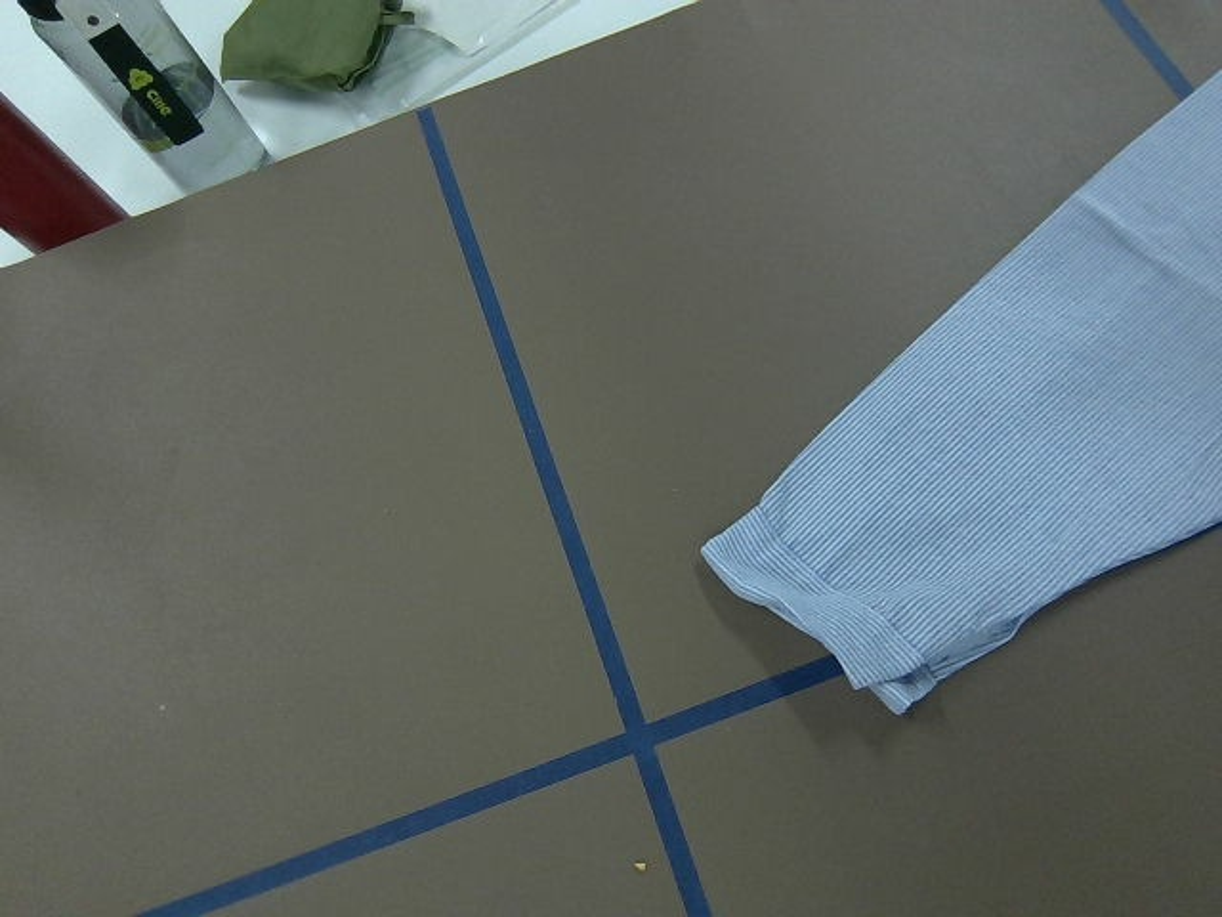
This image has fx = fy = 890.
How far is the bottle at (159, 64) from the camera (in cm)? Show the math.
Actual span ~ 6.3 cm
Edge pixels: (111, 111), (186, 40)
Apparent span = sqrt((186 - 111)**2 + (111 - 40)**2) = 103 px
Distance = focal length * actual span / apparent span = 890 * 6.3 / 103 = 54.4 cm
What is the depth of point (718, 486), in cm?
44.1
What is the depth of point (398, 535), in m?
0.453
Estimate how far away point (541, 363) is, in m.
0.477
